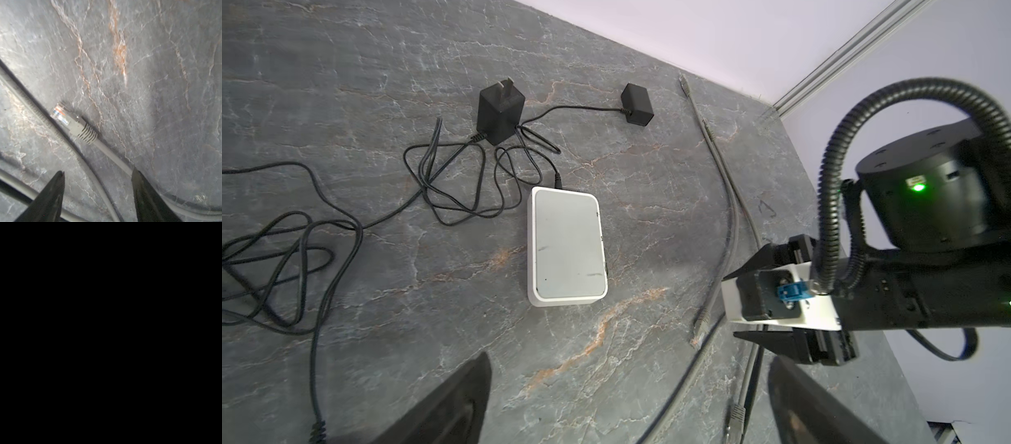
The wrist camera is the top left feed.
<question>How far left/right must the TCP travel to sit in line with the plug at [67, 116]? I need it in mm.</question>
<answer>25 mm to the left.</answer>
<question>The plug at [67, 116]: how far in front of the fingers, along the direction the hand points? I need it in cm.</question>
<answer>That'd be 2.9 cm.</answer>
